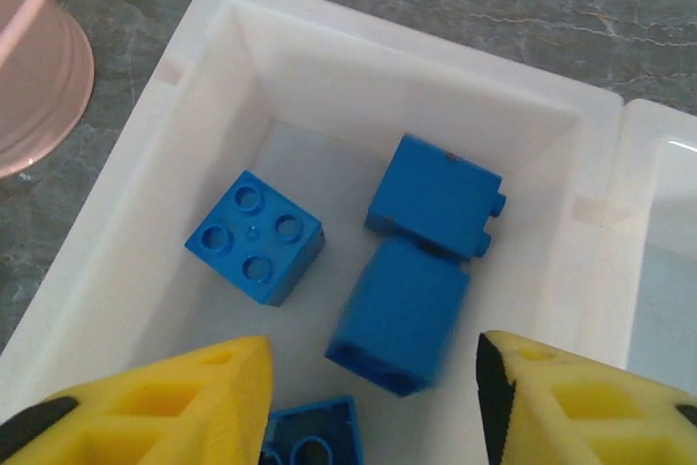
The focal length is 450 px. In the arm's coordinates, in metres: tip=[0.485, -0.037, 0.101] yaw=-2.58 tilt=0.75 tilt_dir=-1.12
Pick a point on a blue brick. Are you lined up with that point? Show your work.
Blue brick: at (257, 237)
Spot straight below the gripper: (354, 347)
Error right in the image ≈ -0.031 m
Error up in the image ≈ 0.033 m
Image right, in the arm's axes = (cos(yaw), sin(yaw)) = (cos(-2.58), sin(-2.58)) = (-0.846, -0.533)
Image up, in the arm's axes = (-sin(yaw), cos(yaw)) = (0.533, -0.846)
Move = error right · image right + error up · image up = -0.031 · (-0.846, -0.533) + 0.033 · (0.533, -0.846) = (0.044, -0.011) m
Goal = tip + move = (0.485, -0.037) + (0.044, -0.011) = (0.529, -0.048) m
Length of the move = √(0.044² + (-0.011)²) = 0.045 m
Lined up (within 0.02 m)? 0.045 ≥ 0.02, so no
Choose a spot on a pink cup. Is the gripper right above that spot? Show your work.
Pink cup: at (47, 62)
Spot straight below the gripper: (354, 347)
Error right in the image ≈ -0.116 m
Error up in the image ≈ 0.103 m
Image right, in the arm's axes = (cos(yaw), sin(yaw)) = (cos(-2.58), sin(-2.58)) = (-0.846, -0.533)
Image up, in the arm's axes = (-sin(yaw), cos(yaw)) = (0.533, -0.846)
Move = error right · image right + error up · image up = -0.116 · (-0.846, -0.533) + 0.103 · (0.533, -0.846) = (0.153, -0.025) m
Goal = tip + move = (0.485, -0.037) + (0.153, -0.025) = (0.638, -0.062) m
Length of the move = √(0.153² + (-0.025)²) = 0.155 m
Lined up (within 0.02 m)? 0.155 ≥ 0.02, so no
